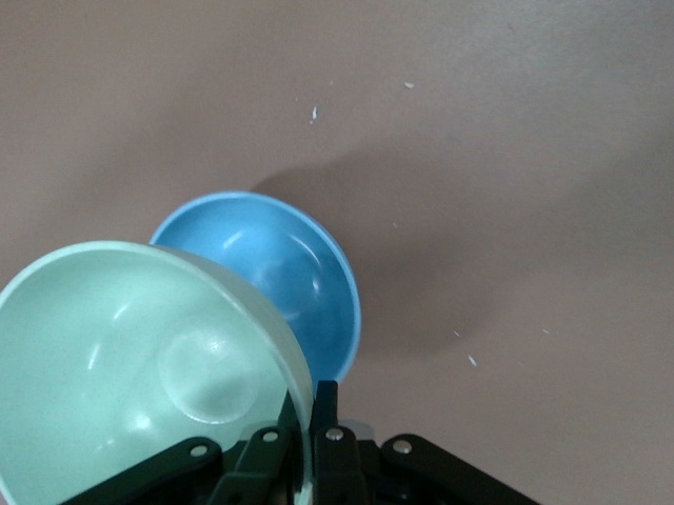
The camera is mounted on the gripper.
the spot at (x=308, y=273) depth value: 26.6 centimeters.
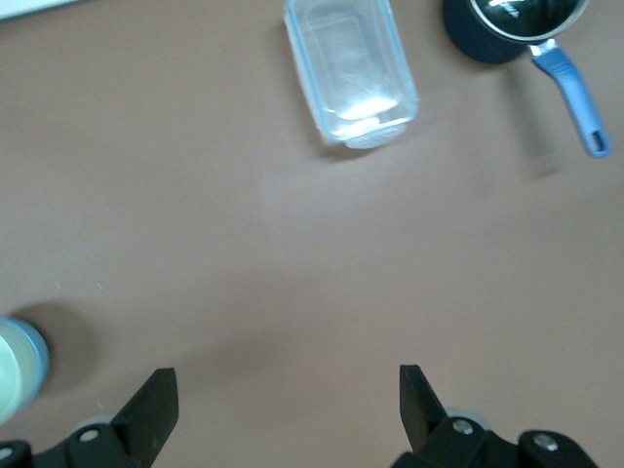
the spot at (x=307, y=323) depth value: 57.3 centimeters.
